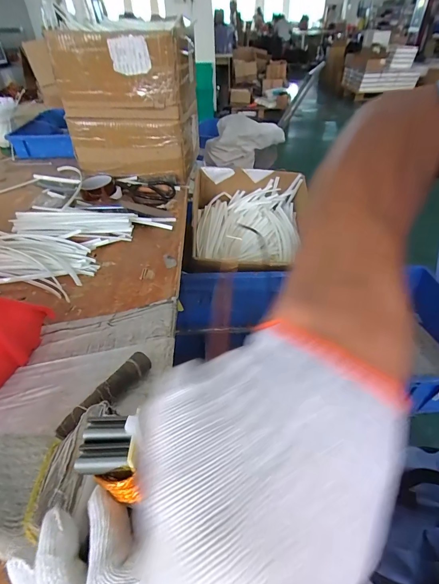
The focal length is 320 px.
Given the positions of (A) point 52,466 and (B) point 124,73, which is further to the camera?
(B) point 124,73

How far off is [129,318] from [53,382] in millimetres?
142

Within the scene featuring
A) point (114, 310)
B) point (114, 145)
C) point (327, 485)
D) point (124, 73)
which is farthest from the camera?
point (114, 145)

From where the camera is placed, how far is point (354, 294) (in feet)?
0.468

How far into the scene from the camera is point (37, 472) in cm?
23.4

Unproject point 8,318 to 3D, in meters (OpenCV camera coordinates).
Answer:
(-0.266, 0.034, 0.402)

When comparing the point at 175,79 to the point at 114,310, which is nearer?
the point at 114,310

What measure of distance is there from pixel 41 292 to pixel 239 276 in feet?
1.352

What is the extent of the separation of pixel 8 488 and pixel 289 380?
0.766 feet

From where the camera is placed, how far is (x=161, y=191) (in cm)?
91.5

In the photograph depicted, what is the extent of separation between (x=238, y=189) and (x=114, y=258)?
0.531 meters

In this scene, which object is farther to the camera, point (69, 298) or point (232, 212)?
point (232, 212)

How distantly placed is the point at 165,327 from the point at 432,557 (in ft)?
1.369

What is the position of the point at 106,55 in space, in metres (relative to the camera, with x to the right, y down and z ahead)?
(-0.290, -0.610, 0.817)

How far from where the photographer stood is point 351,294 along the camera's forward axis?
143 mm

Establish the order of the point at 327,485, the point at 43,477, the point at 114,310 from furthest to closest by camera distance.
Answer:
the point at 114,310 > the point at 43,477 > the point at 327,485

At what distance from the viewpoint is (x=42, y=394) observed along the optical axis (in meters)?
0.411

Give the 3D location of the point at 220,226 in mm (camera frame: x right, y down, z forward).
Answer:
(4, -205, 992)

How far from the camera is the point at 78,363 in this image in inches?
17.70

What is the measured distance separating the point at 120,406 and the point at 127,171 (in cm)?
82.3

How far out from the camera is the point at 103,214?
75.9cm

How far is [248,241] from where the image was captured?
3.066 ft

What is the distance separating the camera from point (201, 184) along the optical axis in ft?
3.235
